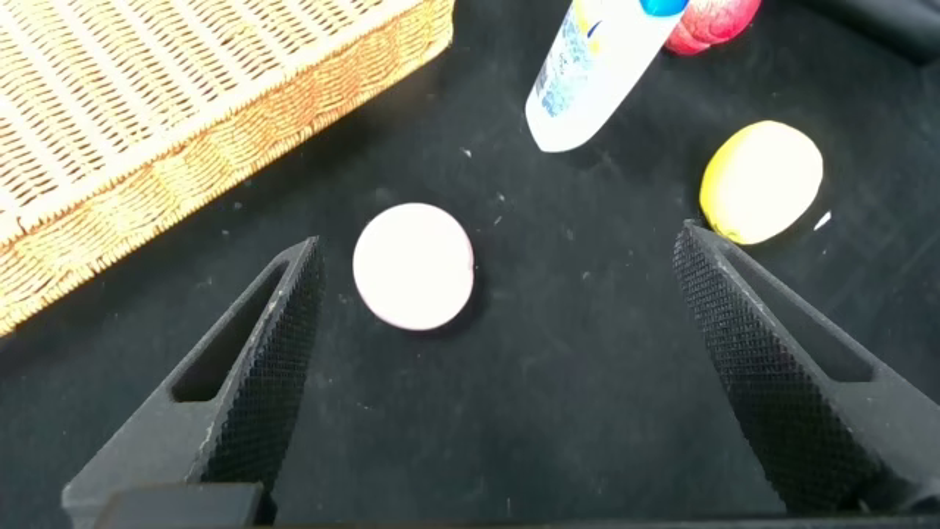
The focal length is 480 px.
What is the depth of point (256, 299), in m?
0.095
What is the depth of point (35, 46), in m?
0.224
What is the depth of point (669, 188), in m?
0.328
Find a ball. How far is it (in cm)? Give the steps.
Location: (414, 265)
Endpoints: (414, 203), (414, 329)
Size in pixels = 329 - 203 = 126 px
Real size: about 6.7 cm
Distance from the camera = focal length * real size / size in pixels = 480 * 6.7 / 126 = 25.5 cm
